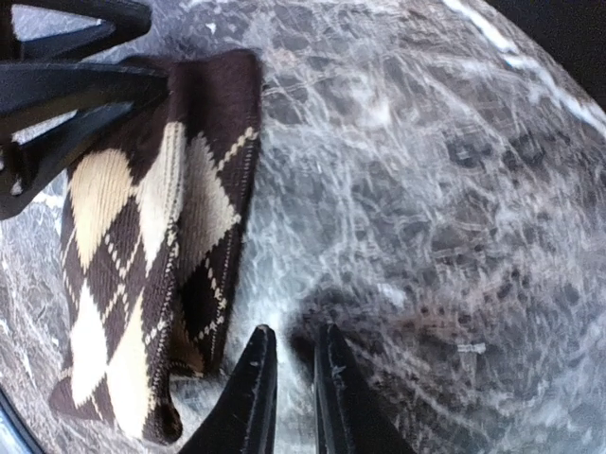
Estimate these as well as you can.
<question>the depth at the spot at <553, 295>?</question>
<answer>Maybe 7.1 cm.</answer>
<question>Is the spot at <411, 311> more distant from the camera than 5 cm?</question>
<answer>Yep</answer>
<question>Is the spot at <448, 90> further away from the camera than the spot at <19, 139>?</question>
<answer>Nope</answer>
